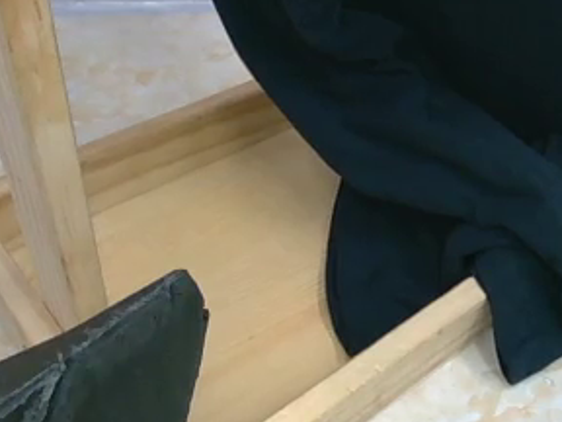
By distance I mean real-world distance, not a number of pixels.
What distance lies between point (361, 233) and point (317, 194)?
53mm

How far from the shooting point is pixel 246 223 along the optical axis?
0.52 m

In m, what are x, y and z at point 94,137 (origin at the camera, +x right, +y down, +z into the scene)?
(-0.132, -0.053, 0.584)

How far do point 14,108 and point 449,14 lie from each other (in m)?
0.24

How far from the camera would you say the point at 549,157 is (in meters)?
0.48

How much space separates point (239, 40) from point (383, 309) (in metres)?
0.18

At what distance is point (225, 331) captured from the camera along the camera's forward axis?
46.2 centimetres

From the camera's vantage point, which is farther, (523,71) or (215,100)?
(215,100)

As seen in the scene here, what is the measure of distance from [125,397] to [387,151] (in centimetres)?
34.6

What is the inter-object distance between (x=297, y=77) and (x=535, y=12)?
13.4cm

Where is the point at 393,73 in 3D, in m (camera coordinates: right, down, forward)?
(0.066, -0.082, 0.446)

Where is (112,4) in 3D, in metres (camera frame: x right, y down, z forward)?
(-0.144, -0.180, 0.697)

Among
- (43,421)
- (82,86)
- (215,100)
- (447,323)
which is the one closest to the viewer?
(43,421)

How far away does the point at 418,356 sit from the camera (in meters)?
0.41

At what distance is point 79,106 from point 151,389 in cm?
50.7

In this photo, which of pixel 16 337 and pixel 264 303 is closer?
pixel 16 337

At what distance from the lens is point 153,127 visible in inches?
20.19

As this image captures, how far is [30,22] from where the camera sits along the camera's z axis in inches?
10.06

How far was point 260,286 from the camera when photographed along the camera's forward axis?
485 mm

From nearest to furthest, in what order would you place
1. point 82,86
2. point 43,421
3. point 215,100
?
point 43,421
point 215,100
point 82,86

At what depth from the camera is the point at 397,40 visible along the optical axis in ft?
1.46

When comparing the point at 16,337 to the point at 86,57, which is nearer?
the point at 16,337

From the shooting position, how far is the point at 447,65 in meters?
0.46
